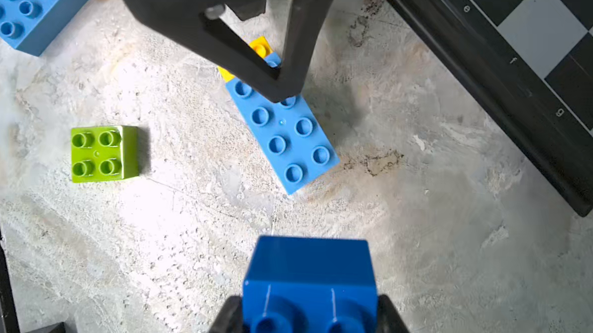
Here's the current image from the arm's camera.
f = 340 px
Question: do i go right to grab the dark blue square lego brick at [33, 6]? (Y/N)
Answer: N

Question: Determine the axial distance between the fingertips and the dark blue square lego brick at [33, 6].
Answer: 5.8 in

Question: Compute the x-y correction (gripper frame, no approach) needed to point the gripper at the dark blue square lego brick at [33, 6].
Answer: left by 6.5 in, up by 2.2 in

